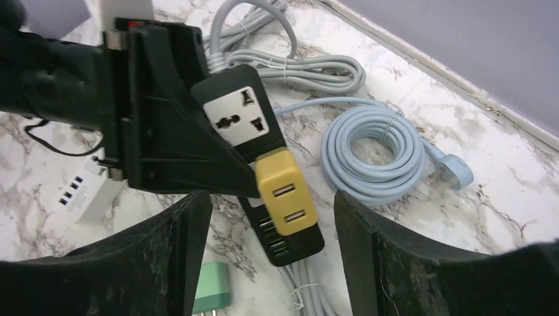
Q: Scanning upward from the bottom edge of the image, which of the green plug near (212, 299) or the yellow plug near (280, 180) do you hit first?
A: the green plug
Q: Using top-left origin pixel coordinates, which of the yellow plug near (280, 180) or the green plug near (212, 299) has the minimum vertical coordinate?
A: the yellow plug
